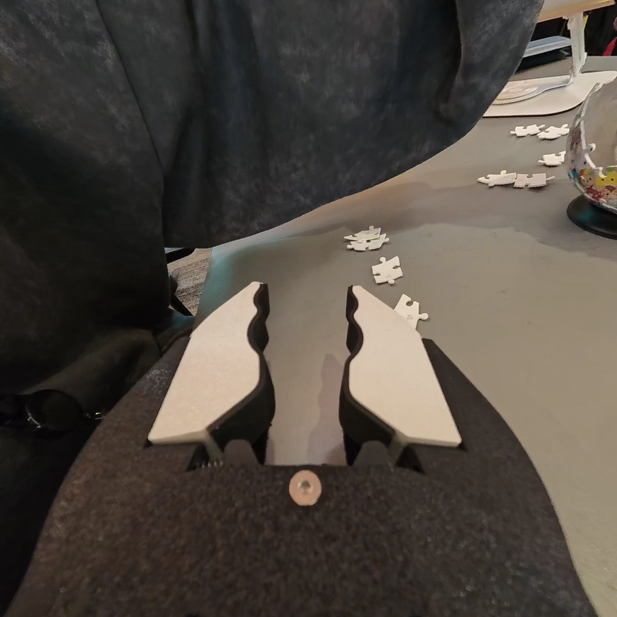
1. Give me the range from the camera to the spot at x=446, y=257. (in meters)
0.248 m
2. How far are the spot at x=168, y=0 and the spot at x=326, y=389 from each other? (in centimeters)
26.5 cm
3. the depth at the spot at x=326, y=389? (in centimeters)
19.1 cm
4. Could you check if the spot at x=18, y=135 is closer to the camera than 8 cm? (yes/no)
no
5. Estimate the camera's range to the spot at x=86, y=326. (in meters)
0.219 m
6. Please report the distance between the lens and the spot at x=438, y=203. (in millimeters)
313 mm
